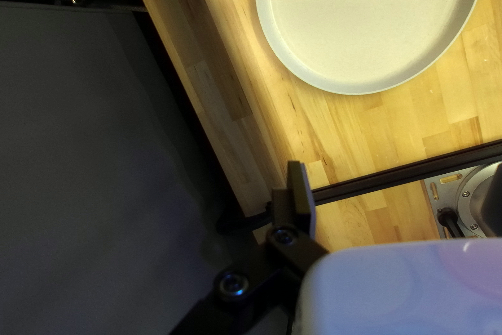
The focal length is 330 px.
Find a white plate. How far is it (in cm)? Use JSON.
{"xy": [364, 42], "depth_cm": 41.9}
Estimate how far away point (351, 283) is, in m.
0.071
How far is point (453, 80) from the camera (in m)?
0.417
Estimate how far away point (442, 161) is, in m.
0.454
